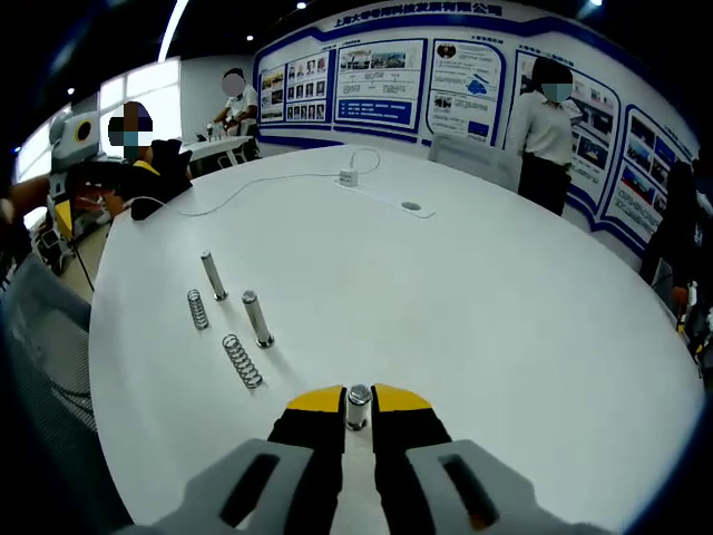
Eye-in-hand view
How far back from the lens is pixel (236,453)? 4.6 cm
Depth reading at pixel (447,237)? 36.3 cm
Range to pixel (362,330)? 21.3 cm
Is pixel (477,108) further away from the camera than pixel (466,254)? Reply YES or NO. YES
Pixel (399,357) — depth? 19.2 cm
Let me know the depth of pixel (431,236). 36.2 cm
